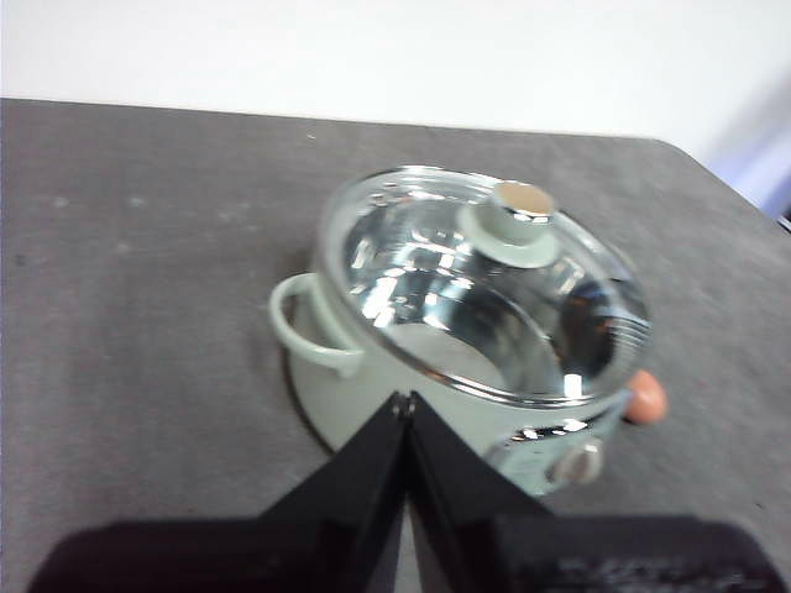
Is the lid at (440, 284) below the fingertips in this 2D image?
No.

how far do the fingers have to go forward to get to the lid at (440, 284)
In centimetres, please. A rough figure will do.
Approx. 35 cm.

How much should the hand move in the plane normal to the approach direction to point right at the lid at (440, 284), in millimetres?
Right by 31 mm and down by 90 mm.

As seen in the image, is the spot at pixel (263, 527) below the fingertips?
Yes.

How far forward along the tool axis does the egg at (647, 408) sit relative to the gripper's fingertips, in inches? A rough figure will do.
Approx. 12 in.

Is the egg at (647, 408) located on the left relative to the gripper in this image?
No.

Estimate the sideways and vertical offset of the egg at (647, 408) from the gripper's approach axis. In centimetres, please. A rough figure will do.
Right by 21 cm and down by 19 cm.

